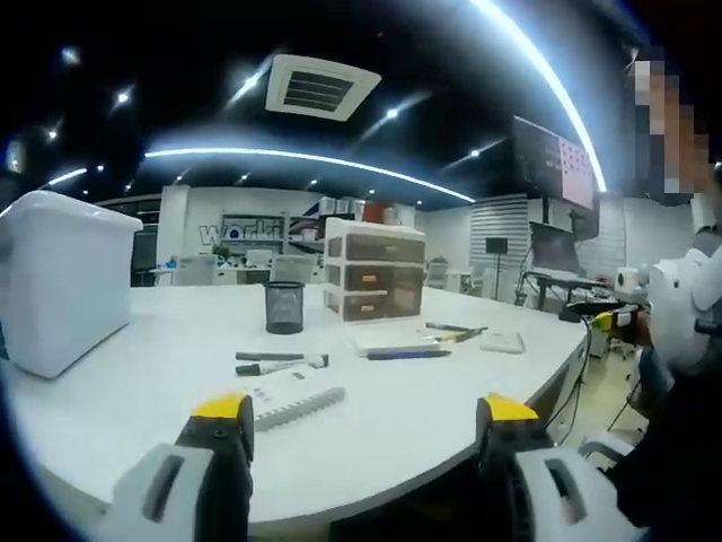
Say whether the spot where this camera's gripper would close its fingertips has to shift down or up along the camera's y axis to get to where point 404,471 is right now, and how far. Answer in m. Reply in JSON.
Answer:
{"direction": "down", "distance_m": 0.089}

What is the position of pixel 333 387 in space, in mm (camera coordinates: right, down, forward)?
(-36, 111, 243)

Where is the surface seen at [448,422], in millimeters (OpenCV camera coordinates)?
(82, 136, 199)

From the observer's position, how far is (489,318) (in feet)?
2.062

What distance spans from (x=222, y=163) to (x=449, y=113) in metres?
3.977

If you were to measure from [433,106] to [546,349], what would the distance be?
292.8cm

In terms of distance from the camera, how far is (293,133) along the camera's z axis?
2.866 m

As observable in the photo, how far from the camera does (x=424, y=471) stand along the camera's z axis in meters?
0.137

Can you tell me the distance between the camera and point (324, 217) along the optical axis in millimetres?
3322

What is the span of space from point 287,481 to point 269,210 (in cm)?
560.5

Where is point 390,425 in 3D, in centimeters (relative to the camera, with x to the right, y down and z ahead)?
(2.4, 13.3, 19.9)

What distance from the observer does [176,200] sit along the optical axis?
3685 mm

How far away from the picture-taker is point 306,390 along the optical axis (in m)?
0.231

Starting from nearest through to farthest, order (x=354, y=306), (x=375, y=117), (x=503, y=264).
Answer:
(x=354, y=306) < (x=375, y=117) < (x=503, y=264)

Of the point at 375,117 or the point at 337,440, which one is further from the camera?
the point at 375,117

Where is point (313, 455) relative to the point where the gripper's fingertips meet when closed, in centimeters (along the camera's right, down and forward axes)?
(-4.0, 8.5, 2.7)

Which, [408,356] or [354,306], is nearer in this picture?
[408,356]

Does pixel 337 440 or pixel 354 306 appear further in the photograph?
pixel 354 306

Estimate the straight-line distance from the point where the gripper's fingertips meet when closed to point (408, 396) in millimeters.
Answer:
158

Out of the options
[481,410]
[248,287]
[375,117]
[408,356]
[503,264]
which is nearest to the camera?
[481,410]

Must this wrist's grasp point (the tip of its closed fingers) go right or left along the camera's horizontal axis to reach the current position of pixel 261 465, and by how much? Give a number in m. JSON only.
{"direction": "left", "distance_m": 0.077}

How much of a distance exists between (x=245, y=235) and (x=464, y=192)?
16.763ft

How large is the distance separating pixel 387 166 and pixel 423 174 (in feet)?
2.596

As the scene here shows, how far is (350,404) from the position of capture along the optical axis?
232mm

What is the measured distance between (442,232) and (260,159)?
15.470 ft

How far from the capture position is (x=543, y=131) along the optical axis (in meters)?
0.690

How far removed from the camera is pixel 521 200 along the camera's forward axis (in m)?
4.261
